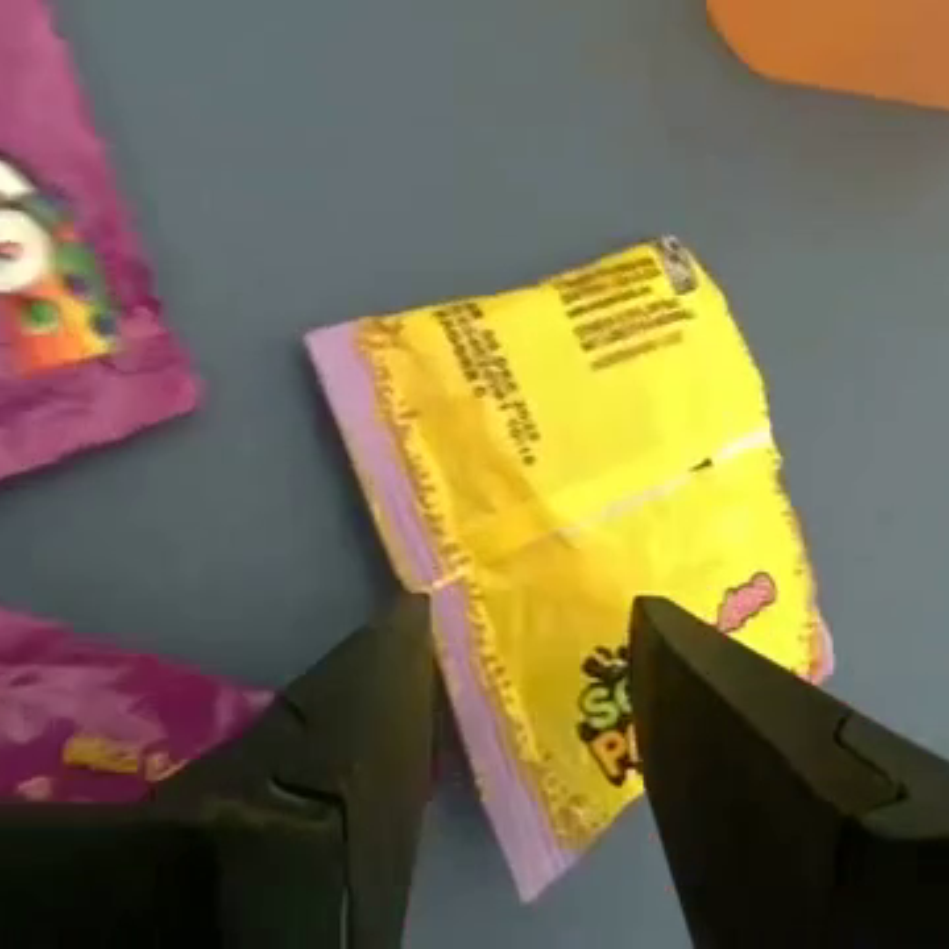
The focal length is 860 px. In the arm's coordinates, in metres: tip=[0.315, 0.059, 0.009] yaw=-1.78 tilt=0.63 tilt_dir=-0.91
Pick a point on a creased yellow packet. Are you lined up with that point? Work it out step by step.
Creased yellow packet: pixel (586, 528)
Going straight down, the gripper lands at: (505, 619)
Error right in the image ~ 0.013 m
Error up in the image ~ 0.013 m
Image right, in the arm's axes = (cos(yaw), sin(yaw)) = (cos(-1.78), sin(-1.78)) = (-0.208, -0.978)
Image up, in the arm's axes = (-sin(yaw), cos(yaw)) = (0.978, -0.208)
Move = error right * image right + error up * image up = 0.013 * (-0.208, -0.978) + 0.013 * (0.978, -0.208) = (0.010, -0.015) m
Target = tip + move = (0.315, 0.059) + (0.010, -0.015) = (0.325, 0.044) m
Distance to move = sqrt(0.010**2 + (-0.015)**2) = 0.018 m
Lined up (within 0.02 m)? 0.018 < 0.02, so yes
